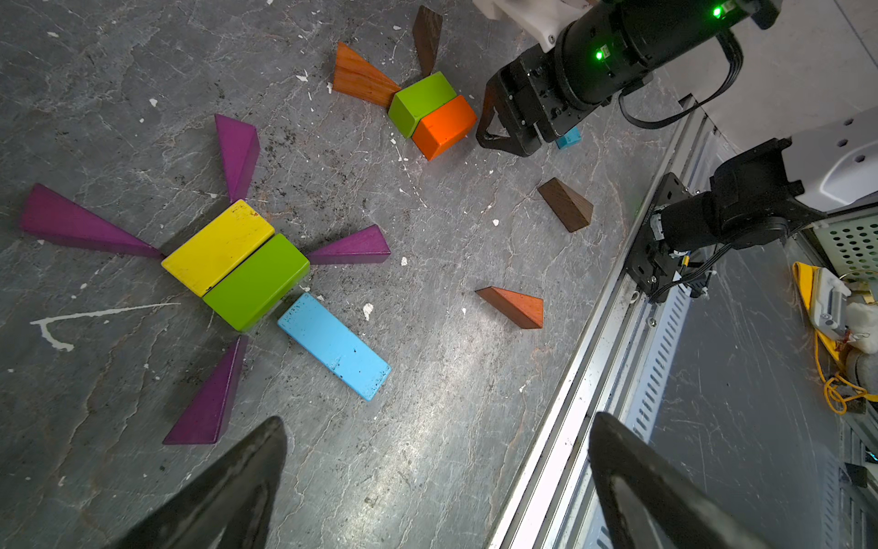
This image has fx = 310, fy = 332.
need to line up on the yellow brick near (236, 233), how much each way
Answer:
left 5.2 in; up 0.5 in
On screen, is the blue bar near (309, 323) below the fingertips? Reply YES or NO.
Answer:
NO
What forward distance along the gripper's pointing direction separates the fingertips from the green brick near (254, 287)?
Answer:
approximately 4.3 in
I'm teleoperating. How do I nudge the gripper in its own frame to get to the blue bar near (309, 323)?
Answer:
left 3.6 in; down 1.9 in; forward 4.6 in
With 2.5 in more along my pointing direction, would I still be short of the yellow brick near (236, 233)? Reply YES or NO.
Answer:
YES
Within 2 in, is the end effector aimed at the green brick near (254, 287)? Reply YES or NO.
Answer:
NO
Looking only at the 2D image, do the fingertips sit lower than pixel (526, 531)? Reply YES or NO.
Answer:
NO
